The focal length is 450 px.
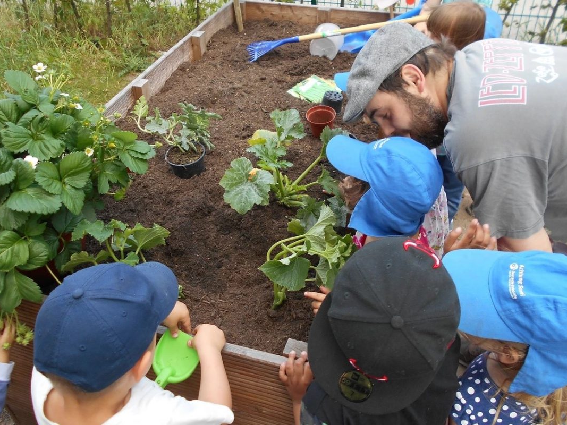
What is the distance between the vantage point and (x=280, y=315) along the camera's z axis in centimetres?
195

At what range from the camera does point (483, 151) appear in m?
1.38

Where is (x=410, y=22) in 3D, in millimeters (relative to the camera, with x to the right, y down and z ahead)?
(915, -1368, 3234)

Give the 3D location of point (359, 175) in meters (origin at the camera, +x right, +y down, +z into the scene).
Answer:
(0.27, -0.13, 1.61)

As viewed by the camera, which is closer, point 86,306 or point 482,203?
point 86,306

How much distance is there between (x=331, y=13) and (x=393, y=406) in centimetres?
404

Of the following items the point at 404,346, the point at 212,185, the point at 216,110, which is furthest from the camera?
the point at 216,110

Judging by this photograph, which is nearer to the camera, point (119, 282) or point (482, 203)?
point (119, 282)

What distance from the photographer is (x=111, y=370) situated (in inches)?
42.4

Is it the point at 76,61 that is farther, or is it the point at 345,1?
the point at 345,1

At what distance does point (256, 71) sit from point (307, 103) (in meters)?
0.67

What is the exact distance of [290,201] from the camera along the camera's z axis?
2404mm

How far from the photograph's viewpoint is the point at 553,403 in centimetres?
128

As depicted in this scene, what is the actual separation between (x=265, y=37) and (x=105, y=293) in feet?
11.8

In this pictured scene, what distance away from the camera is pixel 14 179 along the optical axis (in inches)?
64.1

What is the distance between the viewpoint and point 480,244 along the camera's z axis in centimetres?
146

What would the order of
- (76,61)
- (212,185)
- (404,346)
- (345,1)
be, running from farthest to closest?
(345,1)
(76,61)
(212,185)
(404,346)

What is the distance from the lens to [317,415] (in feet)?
4.10

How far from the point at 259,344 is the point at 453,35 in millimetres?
1987

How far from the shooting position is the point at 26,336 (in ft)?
5.35

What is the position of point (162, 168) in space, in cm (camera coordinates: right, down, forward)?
(-73, -27, 270)

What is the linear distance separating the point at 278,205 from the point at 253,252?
0.34m

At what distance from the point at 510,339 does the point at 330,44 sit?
3198 millimetres
